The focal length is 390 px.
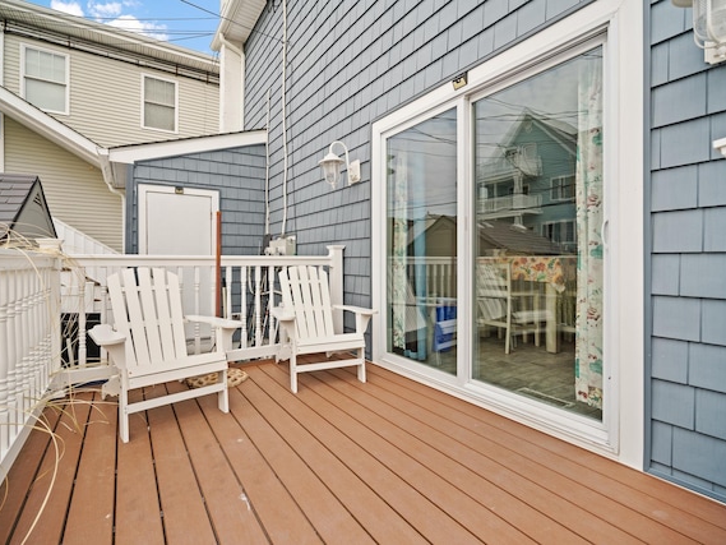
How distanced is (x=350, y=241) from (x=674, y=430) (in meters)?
2.81

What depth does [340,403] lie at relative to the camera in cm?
253

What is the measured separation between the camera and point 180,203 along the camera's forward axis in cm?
534

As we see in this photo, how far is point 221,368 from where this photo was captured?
236 centimetres

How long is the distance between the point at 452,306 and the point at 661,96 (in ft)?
5.10

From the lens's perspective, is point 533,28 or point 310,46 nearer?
point 533,28

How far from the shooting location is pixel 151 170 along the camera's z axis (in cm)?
511

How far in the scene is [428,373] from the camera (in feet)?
9.49

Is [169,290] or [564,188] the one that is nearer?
[564,188]

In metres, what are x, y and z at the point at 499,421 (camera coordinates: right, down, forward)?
(0.78, 0.86, 2.24)

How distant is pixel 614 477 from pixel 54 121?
764 cm

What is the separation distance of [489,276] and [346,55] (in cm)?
285

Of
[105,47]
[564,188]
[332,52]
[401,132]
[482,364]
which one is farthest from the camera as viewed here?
[105,47]

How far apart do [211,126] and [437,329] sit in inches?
324

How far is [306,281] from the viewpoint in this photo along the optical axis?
326 centimetres

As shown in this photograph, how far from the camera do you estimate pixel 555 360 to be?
2188 millimetres

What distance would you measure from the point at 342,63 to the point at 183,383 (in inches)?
134

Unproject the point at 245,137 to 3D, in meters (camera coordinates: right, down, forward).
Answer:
(-1.80, -2.07, 5.86)

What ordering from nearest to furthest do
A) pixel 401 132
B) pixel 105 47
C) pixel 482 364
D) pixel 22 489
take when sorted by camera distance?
pixel 22 489, pixel 482 364, pixel 401 132, pixel 105 47

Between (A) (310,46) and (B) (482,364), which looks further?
(A) (310,46)

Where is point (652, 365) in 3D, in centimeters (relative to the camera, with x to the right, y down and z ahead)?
(125, 40, 171)

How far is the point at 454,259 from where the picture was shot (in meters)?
2.67

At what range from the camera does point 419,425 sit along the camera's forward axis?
220 cm
